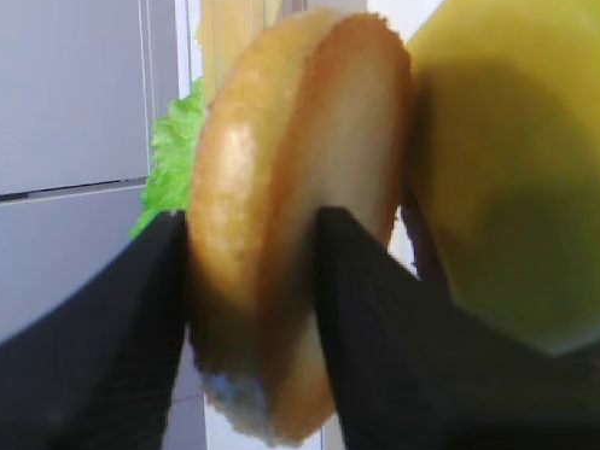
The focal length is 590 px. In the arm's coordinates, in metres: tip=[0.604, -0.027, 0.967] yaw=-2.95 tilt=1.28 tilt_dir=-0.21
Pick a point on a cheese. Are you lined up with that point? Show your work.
Cheese: pixel (516, 203)
Going straight down, the gripper lands at: (481, 256)
Offset right in the picture ≈ 0.012 m
Offset up in the picture ≈ 0.014 m
Picture right, in the arm's axes = (cos(yaw), sin(yaw)) = (cos(-2.95), sin(-2.95)) = (-0.982, -0.190)
Picture up, in the arm's axes = (-sin(yaw), cos(yaw)) = (0.190, -0.982)
Move = offset right · picture right + offset up · picture up = 0.012 · (-0.982, -0.190) + 0.014 · (0.190, -0.982) = (-0.009, -0.016) m
New position = tip + move = (0.604, -0.027) + (-0.009, -0.016) = (0.595, -0.043) m
Distance to move = √((-0.009)² + (-0.016)²) = 0.018 m
Lined up (within 0.02 m)? 0.018 < 0.02, so yes
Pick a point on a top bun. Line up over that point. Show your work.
Top bun: pixel (292, 226)
Going straight down, the gripper lands at: (481, 256)
Offset right in the picture ≈ 0.016 m (measured in the arm's xy plane; from this camera angle, the point appears left of the landing spot)
Offset up in the picture ≈ 0.012 m
Picture right, in the arm's axes = (cos(yaw), sin(yaw)) = (cos(-2.95), sin(-2.95)) = (-0.982, -0.190)
Picture up, in the arm's axes = (-sin(yaw), cos(yaw)) = (0.190, -0.982)
Move = offset right · picture right + offset up · picture up = 0.016 · (-0.982, -0.190) + 0.012 · (0.190, -0.982) = (-0.013, -0.015) m
New position = tip + move = (0.604, -0.027) + (-0.013, -0.015) = (0.591, -0.042) m
Distance to move = √((-0.013)² + (-0.015)²) = 0.01985 m
Lined up already (within 0.02 m)? 0.01985 < 0.02, so yes
